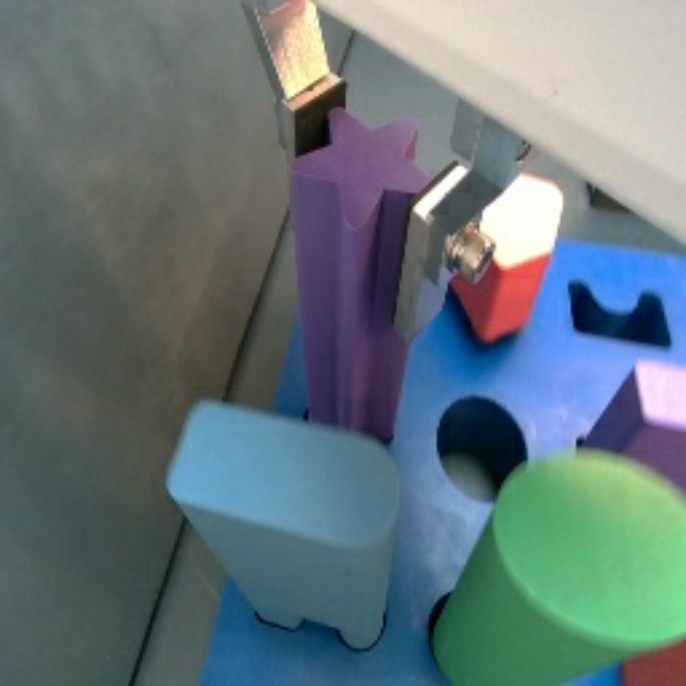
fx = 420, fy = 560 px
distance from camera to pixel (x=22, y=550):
7.4 in
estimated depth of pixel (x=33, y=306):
8.3 in
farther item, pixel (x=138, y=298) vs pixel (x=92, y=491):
pixel (x=138, y=298)
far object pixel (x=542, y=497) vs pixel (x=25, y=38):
pixel (x=25, y=38)
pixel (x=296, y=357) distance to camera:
9.6 in
